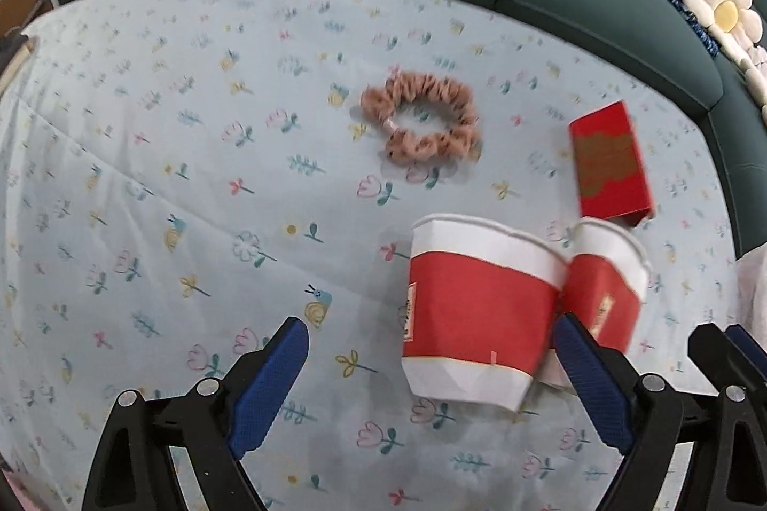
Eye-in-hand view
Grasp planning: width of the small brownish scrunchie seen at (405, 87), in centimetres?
approx. 6.7 centimetres
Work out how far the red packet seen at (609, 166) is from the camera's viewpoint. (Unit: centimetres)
approx. 20.7 centimetres
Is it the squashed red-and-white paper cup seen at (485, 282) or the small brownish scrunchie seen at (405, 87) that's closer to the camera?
the squashed red-and-white paper cup
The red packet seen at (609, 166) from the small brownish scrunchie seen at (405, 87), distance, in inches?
approx. 6.0 inches
